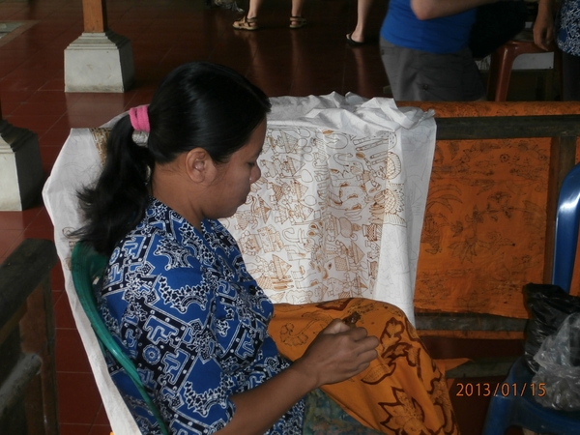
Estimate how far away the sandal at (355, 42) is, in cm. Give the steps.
Edge pixels: (346, 34), (362, 45)
Real span ≈ 13.5 cm
Span in pixels = sqrt((362 - 346)^2 + (45 - 34)^2) = 19 px
Focal length ≈ 1140 px
Distance = focal length * real span / span in pixels = 1140 * 13.5 / 19 = 810.0 cm
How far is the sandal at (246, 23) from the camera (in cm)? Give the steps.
Edge pixels: (232, 23), (258, 26)
Real span ≈ 19.4 cm
Span in pixels = sqrt((258 - 232)^2 + (26 - 23)^2) = 26 px
Distance = focal length * real span / span in pixels = 1140 * 19.4 / 26 = 850.6 cm
